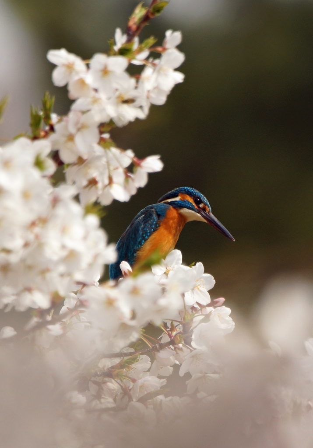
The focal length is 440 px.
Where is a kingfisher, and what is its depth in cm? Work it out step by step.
Position in the image: (162, 227)
Opposite edges: (110, 264), (205, 198)
Size in pixels = √((205 - 110)² + (264 - 198)²) = 116 px
Physical size ≈ 10.2 cm
Depth = focal length · physical size / size in pixels = 440 · 10.2 / 116 = 38.7 cm
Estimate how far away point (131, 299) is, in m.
0.166
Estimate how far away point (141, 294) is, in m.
0.166
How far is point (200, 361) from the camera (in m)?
0.209
